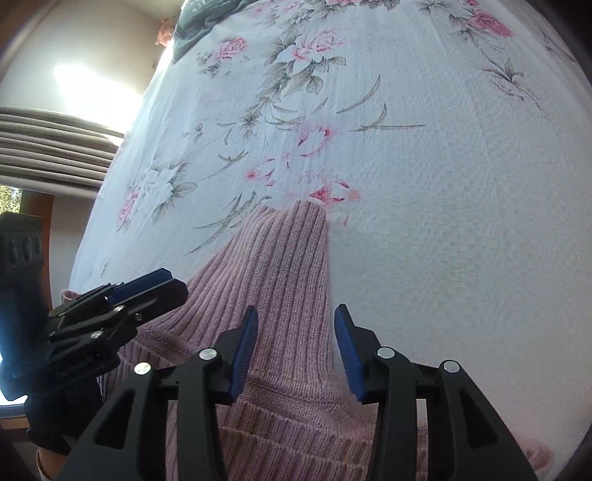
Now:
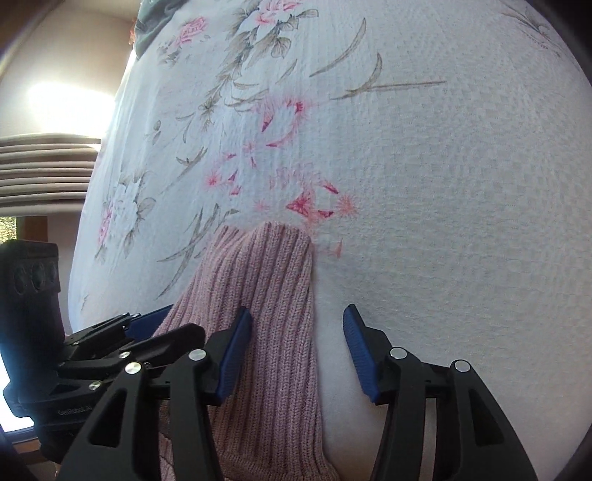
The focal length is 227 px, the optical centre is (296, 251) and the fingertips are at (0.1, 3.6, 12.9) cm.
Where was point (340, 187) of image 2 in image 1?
[350, 184]
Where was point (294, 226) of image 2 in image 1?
[317, 205]
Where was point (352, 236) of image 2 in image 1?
[356, 212]
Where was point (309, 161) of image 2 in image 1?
[330, 167]
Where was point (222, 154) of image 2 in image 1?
[262, 158]
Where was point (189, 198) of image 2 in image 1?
[229, 185]
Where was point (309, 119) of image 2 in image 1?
[334, 142]
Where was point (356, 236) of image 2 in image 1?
[358, 212]
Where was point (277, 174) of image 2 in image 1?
[305, 174]
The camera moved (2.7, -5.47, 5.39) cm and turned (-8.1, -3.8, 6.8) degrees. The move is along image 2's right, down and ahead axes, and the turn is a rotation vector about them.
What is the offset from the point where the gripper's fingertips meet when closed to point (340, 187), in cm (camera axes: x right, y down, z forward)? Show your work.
Match in image 1: (350, 184)
Lens distortion: small
With the camera's turn undone = (350, 184) rotated by (8.1, 3.8, -6.8) degrees = (359, 138)
Disparity in y = 138 - 187 = -49 px
Pixels from centre = 138 - 251 = -113 px
Depth = (focal length * move down - pixels from centre * move ahead) / disparity = (227 * (-5.47) - (-113) * 5.39) / (-49) = (-1241.69 - (-609.07)) / (-49) = -632.62 / (-49) = 12.9 cm
Right of the camera ≈ 2.6 cm
Down from the camera ≈ -3.8 cm
Offset = (right, down, depth) - fingertips = (2.6, -3.8, 12.9) - (0.1, 3.6, 12.9) = (2.5, -7.4, 0.0) cm
Between the fingers? no
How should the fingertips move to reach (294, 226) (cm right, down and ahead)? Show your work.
Match in image 1: (317, 205)
Lens distortion: small
With the camera's turn undone = (317, 205) rotated by (8.1, 3.8, -6.8) degrees = (326, 167)
Disparity in y = 167 - 226 = -59 px
Pixels from centre = 167 - 251 = -84 px
Depth = (focal length * move down - pixels from centre * move ahead) / disparity = (227 * (-5.47) - (-84) * 5.39) / (-59) = (-1241.69 - (-452.76)) / (-59) = -788.93 / (-59) = 13.4 cm
Right of the camera = (x - centre x) * depth / focal length = (294 - 296) * 13.4 / 227 = -0.1 cm
Down from the camera = (y - centre y) * depth / focal length = (226 - 251) * 13.4 / 227 = -1.5 cm
Offset = (right, down, depth) - fingertips = (-0.1, -1.5, 13.4) - (0.1, 3.6, 12.9) = (-0.2, -5.1, 0.5) cm
Between the fingers? no
